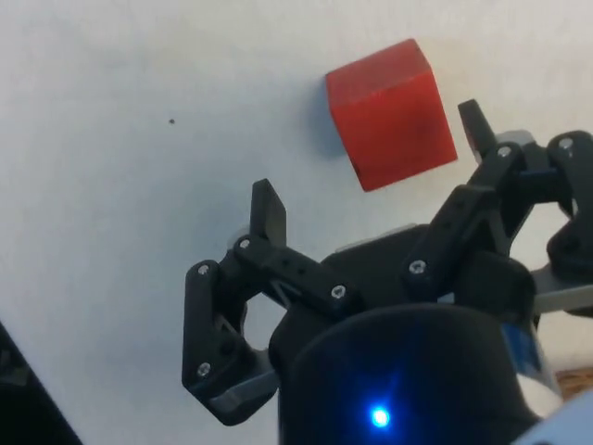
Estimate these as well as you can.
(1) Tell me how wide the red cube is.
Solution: 1.9 inches
